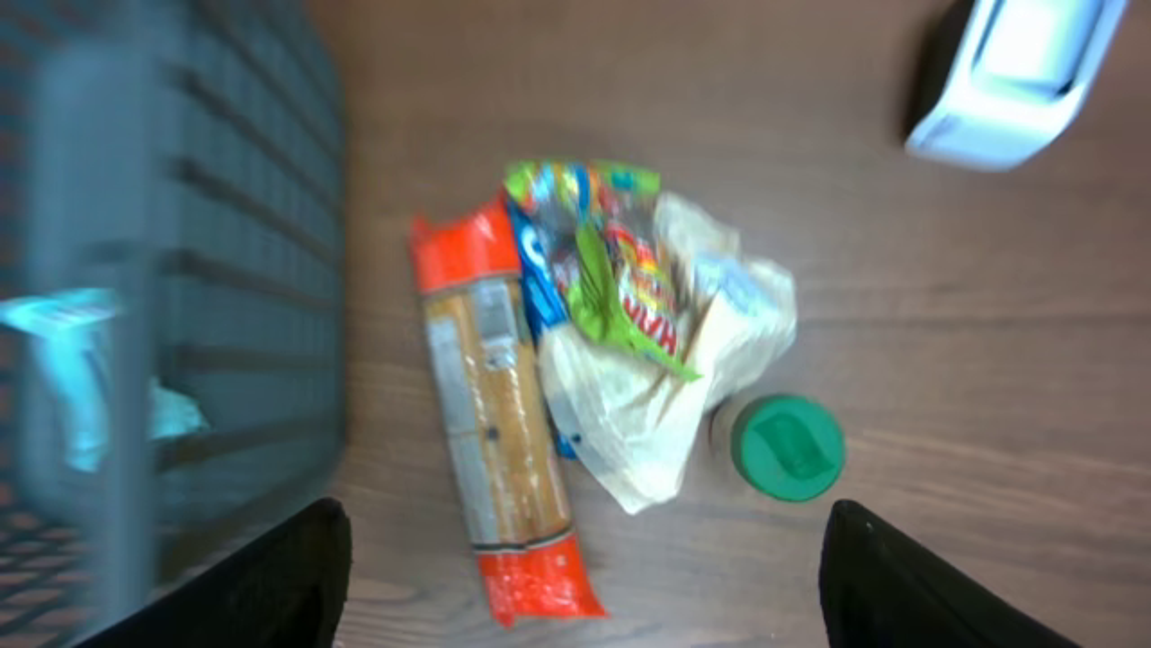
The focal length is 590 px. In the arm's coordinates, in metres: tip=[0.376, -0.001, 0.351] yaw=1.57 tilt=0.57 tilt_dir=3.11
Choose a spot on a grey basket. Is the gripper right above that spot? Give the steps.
Grey basket: pixel (173, 101)
Spot straight below the gripper: (565, 424)
Gap right in the image ≈ -0.149 m
Gap up in the image ≈ 0.129 m
Image right, in the arm's axes = (cos(yaw), sin(yaw)) = (cos(1.57), sin(1.57)) = (0.001, 1.000)
Image up, in the arm's axes = (-sin(yaw), cos(yaw)) = (-1.000, 0.001)
Move = gap right × image right + gap up × image up = -0.149 × (0.001, 1.000) + 0.129 × (-1.000, 0.001) = (-0.129, -0.149) m
Target = tip + move = (0.376, -0.001) + (-0.129, -0.149) = (0.247, -0.150) m
Length of the move = √((-0.129)² + (-0.149)²) = 0.197 m
Lined up (within 0.02 m)? 0.197 ≥ 0.02, so no
